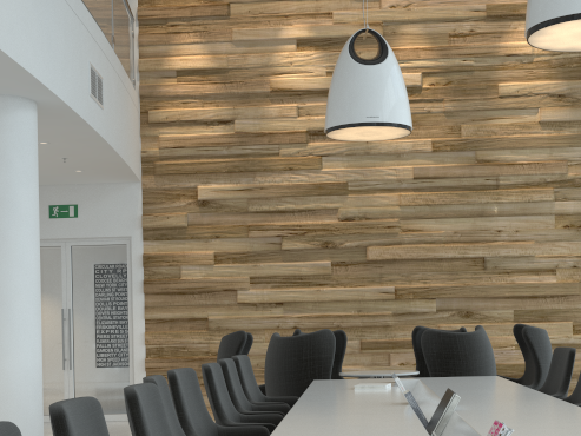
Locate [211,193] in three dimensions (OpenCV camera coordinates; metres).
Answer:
(-1.01, -0.30, 13.54)

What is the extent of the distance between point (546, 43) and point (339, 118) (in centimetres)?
326

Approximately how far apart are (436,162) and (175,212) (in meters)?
3.42

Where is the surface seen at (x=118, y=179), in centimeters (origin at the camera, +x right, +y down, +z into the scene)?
(-218, -48, 1346)

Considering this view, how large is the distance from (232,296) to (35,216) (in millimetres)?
5007

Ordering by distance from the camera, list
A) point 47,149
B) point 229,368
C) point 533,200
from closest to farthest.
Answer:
point 229,368, point 47,149, point 533,200

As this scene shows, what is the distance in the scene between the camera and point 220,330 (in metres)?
13.4

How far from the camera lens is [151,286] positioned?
44.3ft

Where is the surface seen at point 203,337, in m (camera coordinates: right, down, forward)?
(-1.12, 1.54, 13.38)

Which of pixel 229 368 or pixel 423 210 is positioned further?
pixel 423 210

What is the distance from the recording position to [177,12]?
13824 mm

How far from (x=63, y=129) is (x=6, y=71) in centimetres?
224

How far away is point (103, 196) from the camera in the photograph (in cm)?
1374

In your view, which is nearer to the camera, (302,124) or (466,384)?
(466,384)

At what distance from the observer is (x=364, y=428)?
4.44m

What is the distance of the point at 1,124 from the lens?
28.0 ft

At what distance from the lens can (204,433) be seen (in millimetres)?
5695

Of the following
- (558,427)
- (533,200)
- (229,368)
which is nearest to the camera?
(558,427)

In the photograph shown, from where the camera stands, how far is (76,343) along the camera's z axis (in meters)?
13.7

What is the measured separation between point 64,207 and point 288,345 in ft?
18.7

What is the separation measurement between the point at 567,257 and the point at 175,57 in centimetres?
564

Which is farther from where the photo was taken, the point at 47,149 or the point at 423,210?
the point at 423,210

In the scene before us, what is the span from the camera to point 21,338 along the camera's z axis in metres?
8.43
